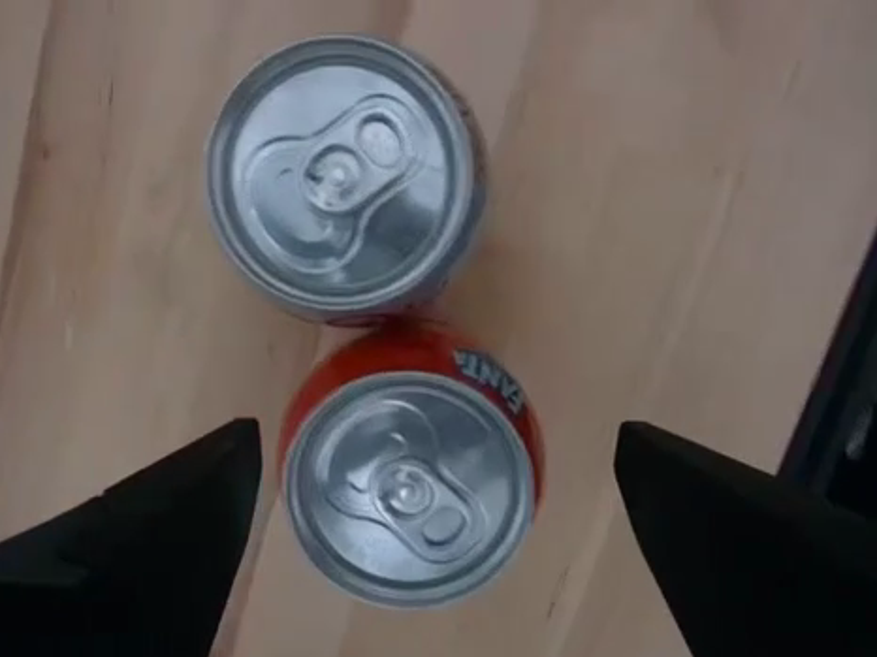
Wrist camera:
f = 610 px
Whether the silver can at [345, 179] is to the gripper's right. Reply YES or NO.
NO

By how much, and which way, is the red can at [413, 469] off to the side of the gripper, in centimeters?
0.5 cm left

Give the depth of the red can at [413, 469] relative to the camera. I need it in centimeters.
13.0 cm

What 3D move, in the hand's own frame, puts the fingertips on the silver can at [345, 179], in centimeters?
1.9 cm left, 4.5 cm up and 2.9 cm forward

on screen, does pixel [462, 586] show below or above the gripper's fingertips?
below

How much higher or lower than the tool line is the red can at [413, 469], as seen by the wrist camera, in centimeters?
1.4 cm down

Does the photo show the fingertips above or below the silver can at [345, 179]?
below

